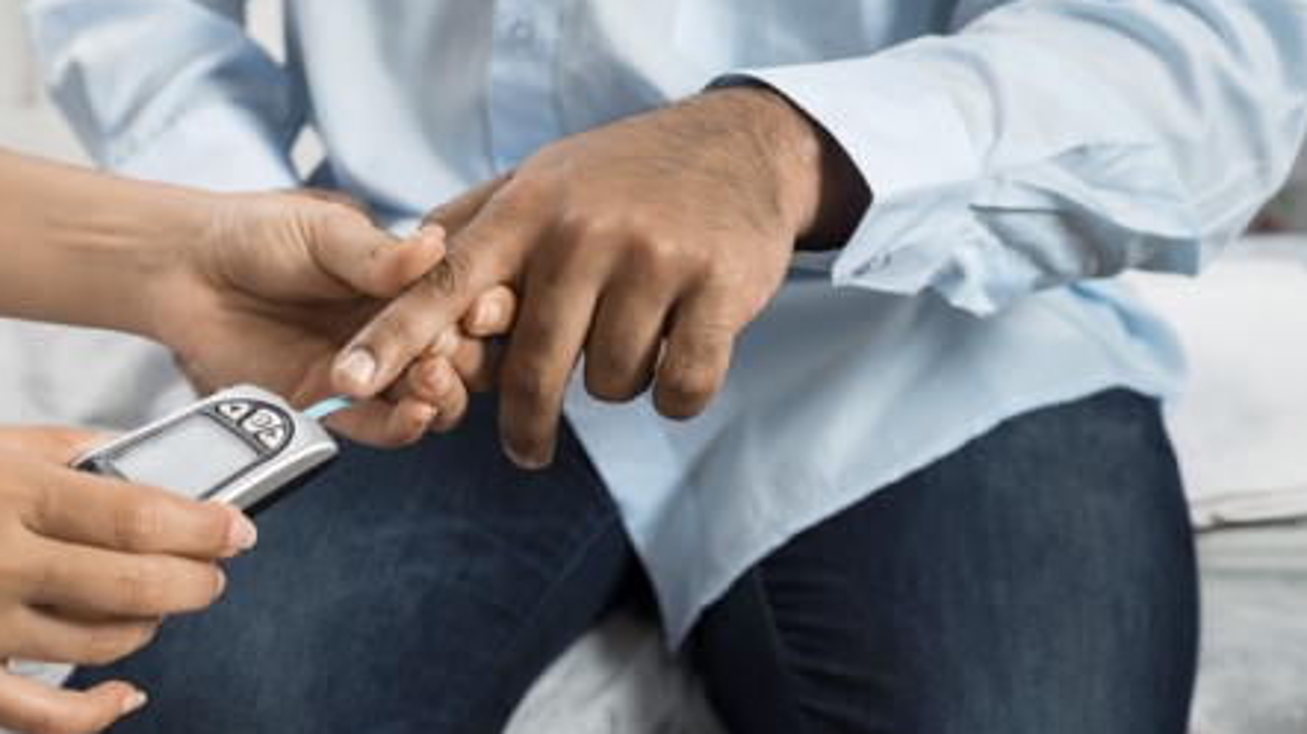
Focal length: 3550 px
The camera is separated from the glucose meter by 1.082 m.
